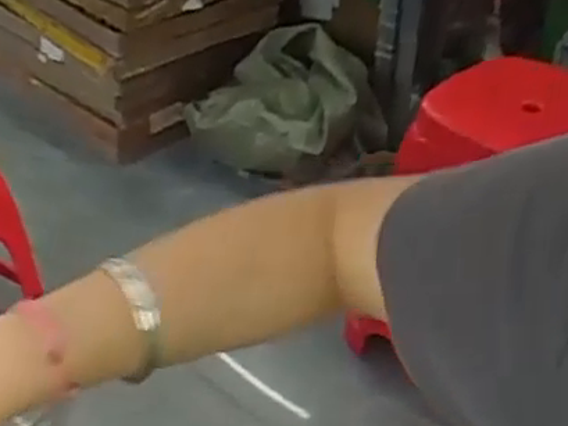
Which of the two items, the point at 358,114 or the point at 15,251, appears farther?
the point at 358,114

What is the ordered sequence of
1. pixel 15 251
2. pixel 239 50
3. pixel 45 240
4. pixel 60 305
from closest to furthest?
pixel 60 305, pixel 15 251, pixel 45 240, pixel 239 50

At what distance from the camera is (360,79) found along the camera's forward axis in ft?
5.912

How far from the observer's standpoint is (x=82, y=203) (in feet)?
5.800

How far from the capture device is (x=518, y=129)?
130.7 cm

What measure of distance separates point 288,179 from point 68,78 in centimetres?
55.2

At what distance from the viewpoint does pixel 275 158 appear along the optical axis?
1.760 m

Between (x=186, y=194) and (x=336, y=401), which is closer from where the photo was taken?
(x=336, y=401)

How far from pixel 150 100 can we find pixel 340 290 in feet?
4.910

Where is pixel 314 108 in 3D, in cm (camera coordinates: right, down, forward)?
(5.9, -20.5, 175.4)

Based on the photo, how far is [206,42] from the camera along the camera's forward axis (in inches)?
72.50

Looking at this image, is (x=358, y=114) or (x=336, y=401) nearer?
(x=336, y=401)

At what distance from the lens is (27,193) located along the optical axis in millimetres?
1737

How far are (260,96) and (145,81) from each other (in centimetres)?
25.5

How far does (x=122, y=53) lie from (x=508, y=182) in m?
1.472

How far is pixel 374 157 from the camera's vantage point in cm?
181.2

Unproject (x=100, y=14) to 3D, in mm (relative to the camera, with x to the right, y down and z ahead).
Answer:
(-366, -398, 1735)

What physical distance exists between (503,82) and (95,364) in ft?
3.369

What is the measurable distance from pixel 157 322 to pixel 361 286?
0.342 feet

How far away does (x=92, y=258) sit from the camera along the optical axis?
170.2 cm

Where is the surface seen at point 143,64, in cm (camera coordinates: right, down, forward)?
(-28.5, -30.3, 177.6)

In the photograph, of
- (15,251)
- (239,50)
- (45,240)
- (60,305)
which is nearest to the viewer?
(60,305)

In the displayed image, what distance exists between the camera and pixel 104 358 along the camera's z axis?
40.6 centimetres
